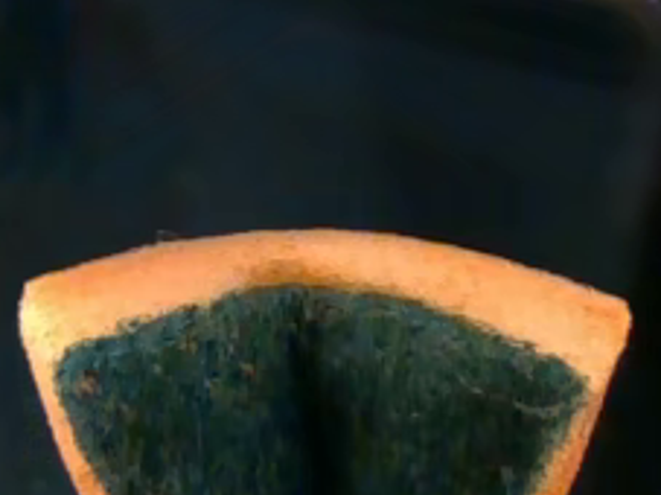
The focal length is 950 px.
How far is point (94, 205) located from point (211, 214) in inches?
1.00

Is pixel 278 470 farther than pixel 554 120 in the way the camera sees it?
No

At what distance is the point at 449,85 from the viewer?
0.196 m

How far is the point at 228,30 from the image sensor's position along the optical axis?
201 mm

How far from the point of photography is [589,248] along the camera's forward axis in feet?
0.627

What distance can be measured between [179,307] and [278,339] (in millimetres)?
11

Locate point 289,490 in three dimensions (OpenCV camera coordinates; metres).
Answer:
(-0.004, 0.023, 0.089)

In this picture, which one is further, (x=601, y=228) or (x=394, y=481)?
(x=601, y=228)

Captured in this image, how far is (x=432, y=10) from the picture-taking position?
197mm

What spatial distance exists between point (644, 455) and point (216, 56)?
11.9cm

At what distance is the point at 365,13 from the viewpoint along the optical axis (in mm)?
198

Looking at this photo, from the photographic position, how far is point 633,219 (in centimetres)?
19.1

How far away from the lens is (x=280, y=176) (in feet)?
0.649

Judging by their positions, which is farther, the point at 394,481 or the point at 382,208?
the point at 382,208

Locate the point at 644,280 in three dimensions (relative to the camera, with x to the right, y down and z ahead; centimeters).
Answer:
(6.2, 0.7, 18.9)

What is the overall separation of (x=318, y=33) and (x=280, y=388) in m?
0.122

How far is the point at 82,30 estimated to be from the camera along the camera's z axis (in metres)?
0.204

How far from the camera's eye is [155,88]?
0.662 ft

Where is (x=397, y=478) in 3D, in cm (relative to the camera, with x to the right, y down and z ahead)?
(0.6, 2.2, 8.9)

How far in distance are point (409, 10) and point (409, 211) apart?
41mm

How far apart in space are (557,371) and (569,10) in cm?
12.0
